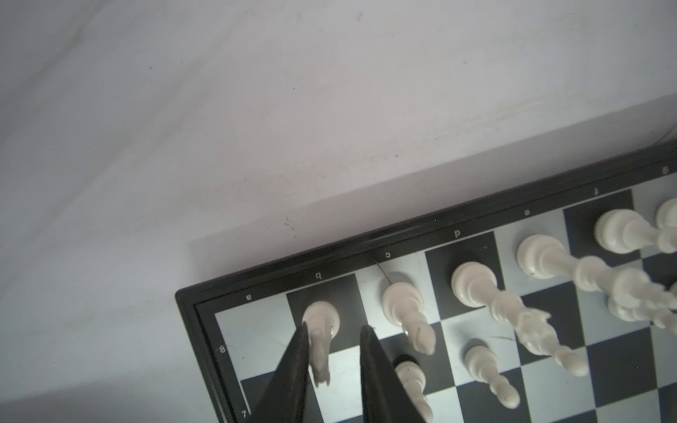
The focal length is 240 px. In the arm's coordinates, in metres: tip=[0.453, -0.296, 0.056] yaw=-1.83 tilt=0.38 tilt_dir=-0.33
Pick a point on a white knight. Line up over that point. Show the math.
White knight: at (322, 320)
Going straight down, the gripper lands at: (333, 343)
Offset right in the picture ≈ -0.004 m
Offset up in the picture ≈ 0.001 m
Picture right, in the arm's axes = (cos(yaw), sin(yaw)) = (cos(-1.83), sin(-1.83)) = (-0.256, -0.967)
Picture up, in the arm's axes = (-sin(yaw), cos(yaw)) = (0.967, -0.256)
Move = offset right · picture right + offset up · picture up = -0.004 · (-0.256, -0.967) + 0.001 · (0.967, -0.256) = (0.002, 0.004) m
Target = tip + move = (0.453, -0.296) + (0.002, 0.004) = (0.455, -0.292) m
Length of the move = √(0.002² + 0.004²) = 0.004 m
Lined up already (within 0.02 m)? 0.004 < 0.02, so yes
